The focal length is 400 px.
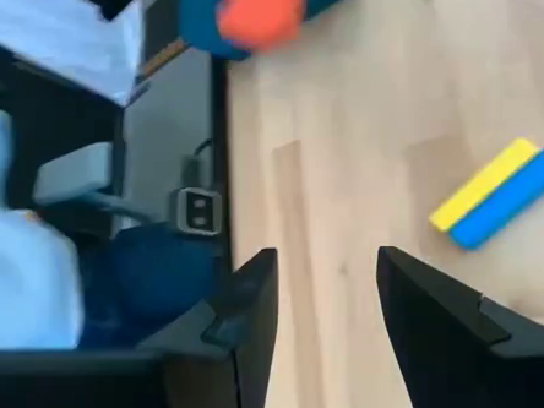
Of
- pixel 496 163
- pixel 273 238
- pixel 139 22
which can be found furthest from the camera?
pixel 139 22

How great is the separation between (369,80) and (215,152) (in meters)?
0.190

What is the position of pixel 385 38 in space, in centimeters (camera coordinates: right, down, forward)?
(9.6, -14.0, 33.1)

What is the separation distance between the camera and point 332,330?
0.310 meters

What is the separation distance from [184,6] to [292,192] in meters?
0.237

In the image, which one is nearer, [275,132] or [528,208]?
[528,208]

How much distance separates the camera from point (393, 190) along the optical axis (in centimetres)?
29.9

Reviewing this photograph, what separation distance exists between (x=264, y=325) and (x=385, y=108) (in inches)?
10.89

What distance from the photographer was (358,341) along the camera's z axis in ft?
0.965

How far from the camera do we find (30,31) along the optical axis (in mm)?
2102

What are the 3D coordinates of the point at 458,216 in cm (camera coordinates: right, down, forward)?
(11.6, 0.8, 24.0)

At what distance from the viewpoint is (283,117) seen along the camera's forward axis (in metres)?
0.391

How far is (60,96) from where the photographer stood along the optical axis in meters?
2.163

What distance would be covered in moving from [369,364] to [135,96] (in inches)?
96.24

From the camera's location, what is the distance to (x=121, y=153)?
234.9 cm

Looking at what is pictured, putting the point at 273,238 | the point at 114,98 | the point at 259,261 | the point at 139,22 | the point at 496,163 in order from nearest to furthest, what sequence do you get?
the point at 259,261
the point at 496,163
the point at 273,238
the point at 114,98
the point at 139,22

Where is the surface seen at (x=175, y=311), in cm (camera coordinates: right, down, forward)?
(-20.6, 23.2, 85.9)

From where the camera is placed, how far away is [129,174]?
2260 millimetres

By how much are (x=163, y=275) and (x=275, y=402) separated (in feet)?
1.844

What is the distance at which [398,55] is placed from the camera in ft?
1.045

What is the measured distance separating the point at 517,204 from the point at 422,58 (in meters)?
0.143

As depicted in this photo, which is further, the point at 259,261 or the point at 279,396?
the point at 279,396

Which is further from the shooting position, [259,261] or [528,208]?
[528,208]
